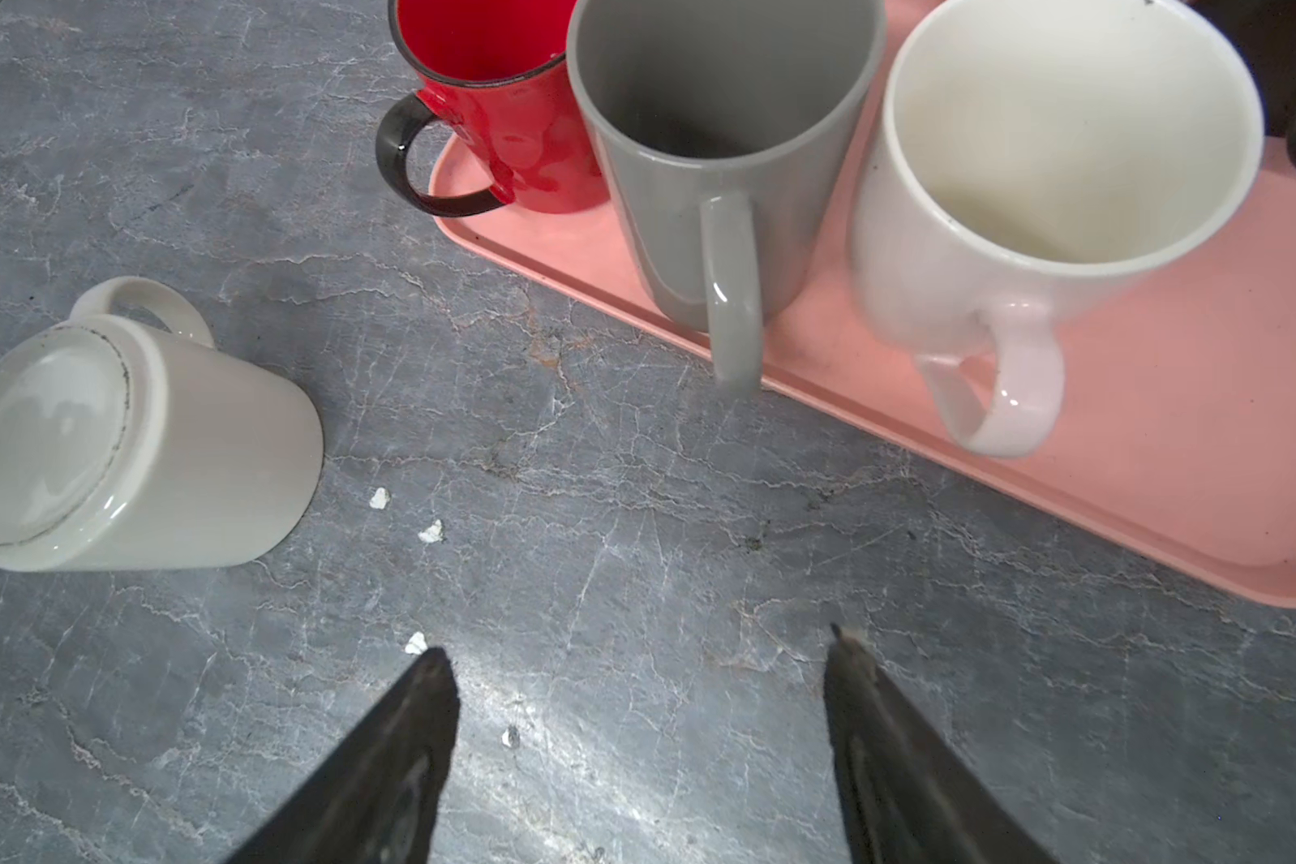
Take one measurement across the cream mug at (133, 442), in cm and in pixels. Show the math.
Real span ≈ 11.3 cm
Edges: (130, 276), (136, 568)
Apparent span = √((136 − 130)² + (568 − 276)²) = 292 px
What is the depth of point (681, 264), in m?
0.179
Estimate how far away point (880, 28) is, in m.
0.132
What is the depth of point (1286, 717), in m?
0.176
